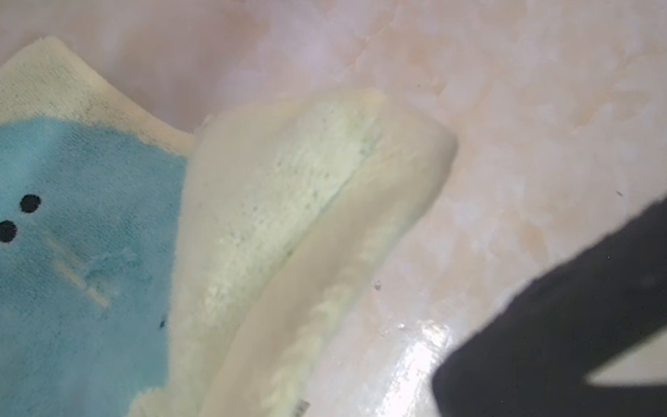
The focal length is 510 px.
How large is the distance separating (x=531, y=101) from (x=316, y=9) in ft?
0.40

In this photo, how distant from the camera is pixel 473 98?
0.963 feet

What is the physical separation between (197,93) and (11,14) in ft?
0.31

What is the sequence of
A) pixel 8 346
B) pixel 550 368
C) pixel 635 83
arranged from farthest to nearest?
pixel 635 83
pixel 8 346
pixel 550 368

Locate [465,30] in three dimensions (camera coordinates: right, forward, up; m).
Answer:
(0.065, 0.303, 0.088)

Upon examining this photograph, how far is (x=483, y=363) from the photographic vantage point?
0.07m

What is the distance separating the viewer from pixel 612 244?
0.08 metres

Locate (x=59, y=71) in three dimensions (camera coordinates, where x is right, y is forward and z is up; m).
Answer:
(-0.128, 0.220, 0.061)

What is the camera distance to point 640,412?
0.06 m

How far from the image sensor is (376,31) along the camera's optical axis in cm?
28.4

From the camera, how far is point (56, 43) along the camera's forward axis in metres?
0.22

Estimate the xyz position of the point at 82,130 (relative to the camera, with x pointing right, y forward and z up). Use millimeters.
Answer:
(-115, 217, 34)

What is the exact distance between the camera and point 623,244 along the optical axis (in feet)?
0.27

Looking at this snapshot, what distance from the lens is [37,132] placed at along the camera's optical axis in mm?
208

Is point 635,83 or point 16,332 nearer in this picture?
point 16,332

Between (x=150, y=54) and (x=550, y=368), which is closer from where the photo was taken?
(x=550, y=368)

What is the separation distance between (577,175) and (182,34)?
21.2 centimetres

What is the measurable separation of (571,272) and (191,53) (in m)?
0.21

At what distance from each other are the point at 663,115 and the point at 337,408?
0.24m

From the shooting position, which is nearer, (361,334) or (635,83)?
(361,334)

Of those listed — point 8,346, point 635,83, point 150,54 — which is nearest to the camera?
point 8,346

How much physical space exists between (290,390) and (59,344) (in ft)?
0.51

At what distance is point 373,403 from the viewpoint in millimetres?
233
